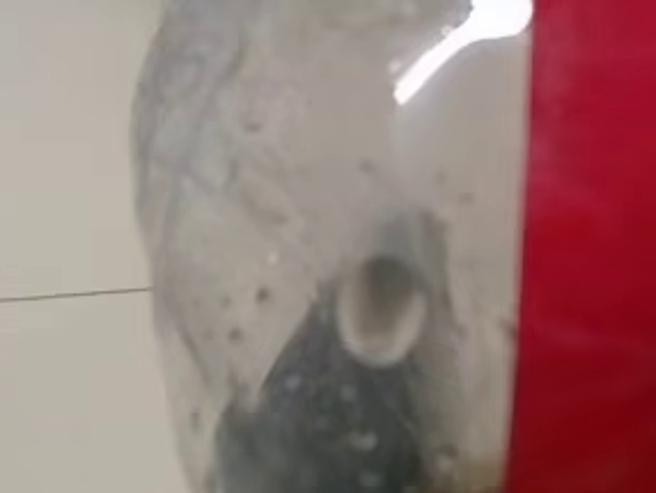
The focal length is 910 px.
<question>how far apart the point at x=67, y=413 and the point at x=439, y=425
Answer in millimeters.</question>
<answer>138 mm</answer>
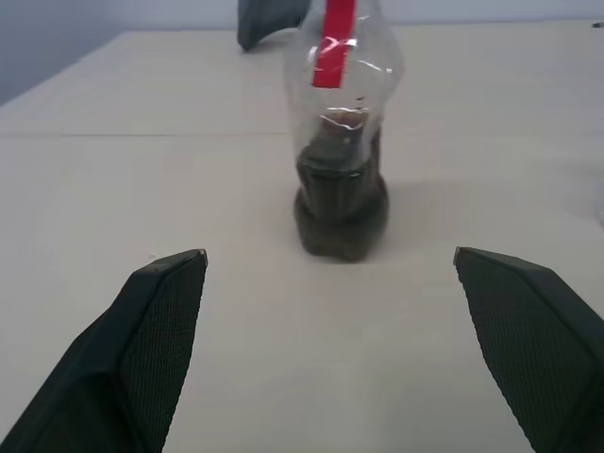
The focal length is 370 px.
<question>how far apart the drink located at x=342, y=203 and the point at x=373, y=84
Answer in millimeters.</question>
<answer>61 mm</answer>
